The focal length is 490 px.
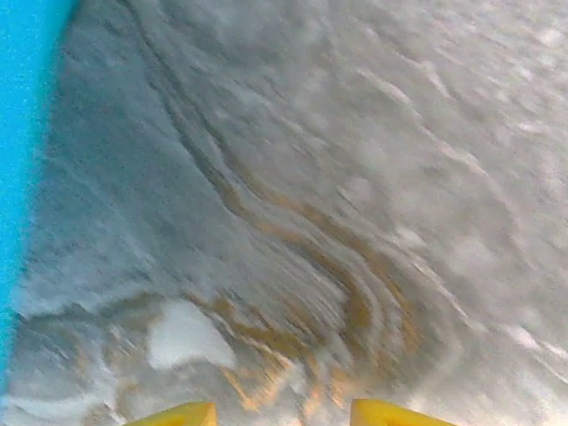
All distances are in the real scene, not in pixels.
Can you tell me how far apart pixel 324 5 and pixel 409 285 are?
0.063 metres

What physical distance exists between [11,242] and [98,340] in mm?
32

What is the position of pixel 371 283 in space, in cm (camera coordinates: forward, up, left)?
(11.0, -1.6, -2.0)

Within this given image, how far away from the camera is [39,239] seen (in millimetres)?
118

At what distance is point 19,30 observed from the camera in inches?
4.40

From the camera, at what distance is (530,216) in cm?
10.4

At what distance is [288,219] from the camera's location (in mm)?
110

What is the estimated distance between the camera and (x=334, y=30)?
105 millimetres

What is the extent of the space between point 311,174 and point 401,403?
57 millimetres

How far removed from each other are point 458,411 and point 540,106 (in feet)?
0.227

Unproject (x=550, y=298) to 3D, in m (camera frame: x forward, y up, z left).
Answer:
(0.105, -0.019, -0.058)

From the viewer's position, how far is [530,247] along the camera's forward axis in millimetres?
105

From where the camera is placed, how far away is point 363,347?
11.1 cm

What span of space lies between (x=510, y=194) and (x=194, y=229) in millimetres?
70

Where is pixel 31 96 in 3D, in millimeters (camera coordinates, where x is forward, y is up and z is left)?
(114, 27, 59)

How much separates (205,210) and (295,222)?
0.021m

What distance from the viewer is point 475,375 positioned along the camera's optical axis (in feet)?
0.357

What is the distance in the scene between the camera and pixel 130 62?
0.110m
